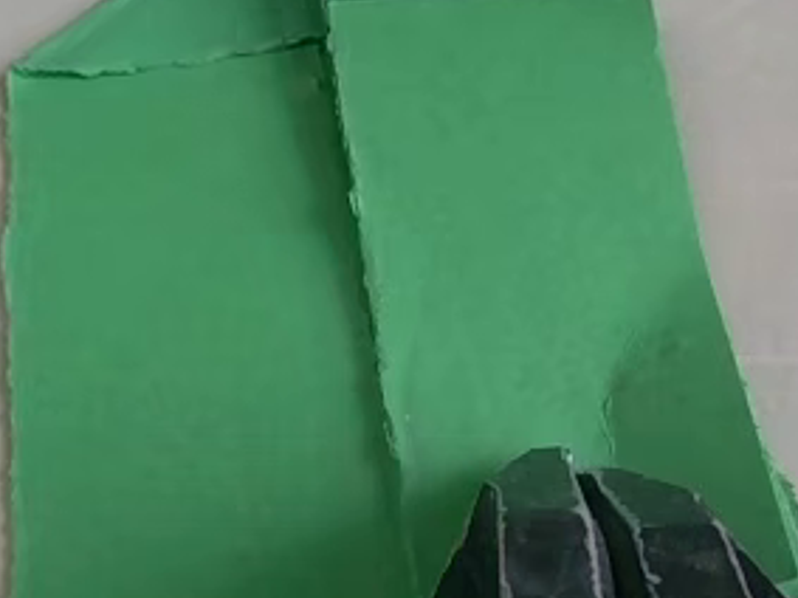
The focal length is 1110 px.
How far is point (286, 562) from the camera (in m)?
0.102
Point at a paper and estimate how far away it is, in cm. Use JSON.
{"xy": [303, 306], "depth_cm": 11.4}
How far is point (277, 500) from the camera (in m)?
0.105
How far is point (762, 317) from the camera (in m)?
0.114
